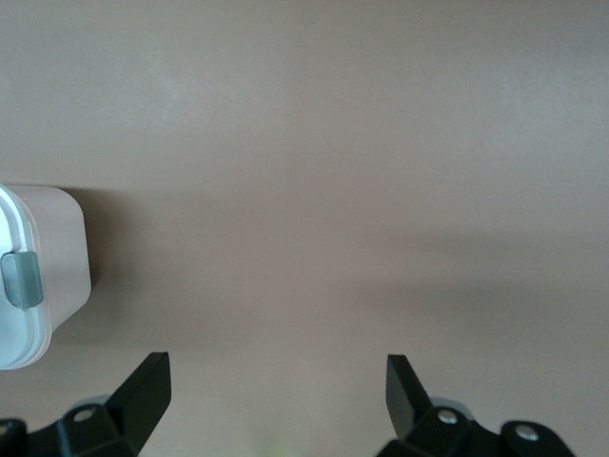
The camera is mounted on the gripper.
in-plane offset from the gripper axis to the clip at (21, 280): Left: 31.0 centimeters, down: 2.6 centimeters.
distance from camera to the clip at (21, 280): 41.3 centimeters.
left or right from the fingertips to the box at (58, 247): Left.
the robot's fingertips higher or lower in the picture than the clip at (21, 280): Lower.
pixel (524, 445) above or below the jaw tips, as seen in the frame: Below.
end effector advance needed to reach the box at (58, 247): 31.8 centimeters.
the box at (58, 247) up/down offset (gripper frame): Up: 0.1 centimeters.
